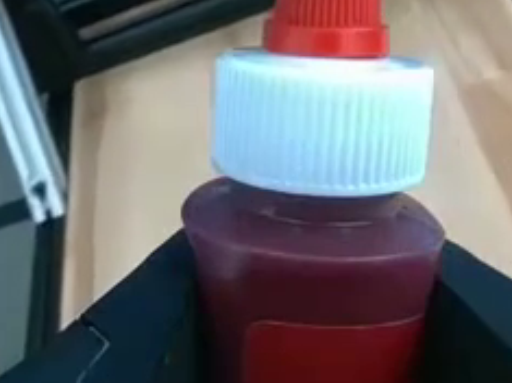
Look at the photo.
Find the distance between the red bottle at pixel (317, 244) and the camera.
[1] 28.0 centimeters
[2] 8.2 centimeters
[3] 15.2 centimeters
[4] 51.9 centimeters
2
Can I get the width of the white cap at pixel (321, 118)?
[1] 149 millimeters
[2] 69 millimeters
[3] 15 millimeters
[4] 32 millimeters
3
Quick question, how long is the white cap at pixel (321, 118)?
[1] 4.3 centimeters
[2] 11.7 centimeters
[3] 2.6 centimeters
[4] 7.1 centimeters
3
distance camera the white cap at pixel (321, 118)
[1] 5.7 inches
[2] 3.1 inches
2
